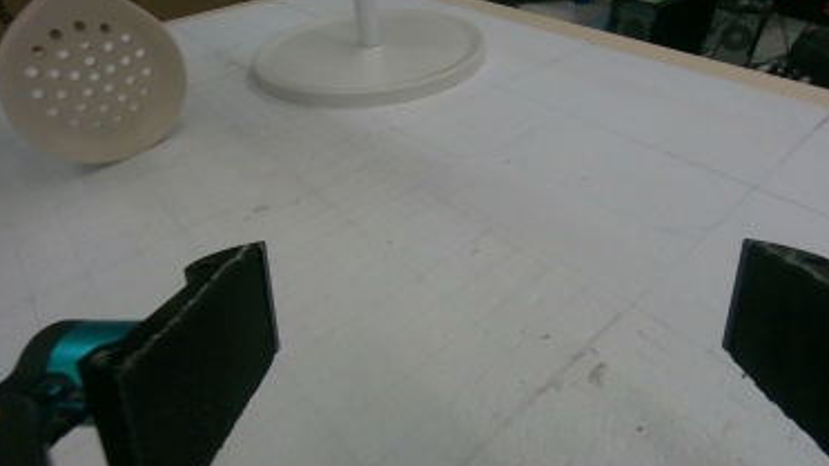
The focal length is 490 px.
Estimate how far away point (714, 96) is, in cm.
35.6
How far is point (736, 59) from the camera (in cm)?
154.2
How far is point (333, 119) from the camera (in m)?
0.36
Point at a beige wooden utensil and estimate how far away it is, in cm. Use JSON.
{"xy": [88, 59], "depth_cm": 29.2}
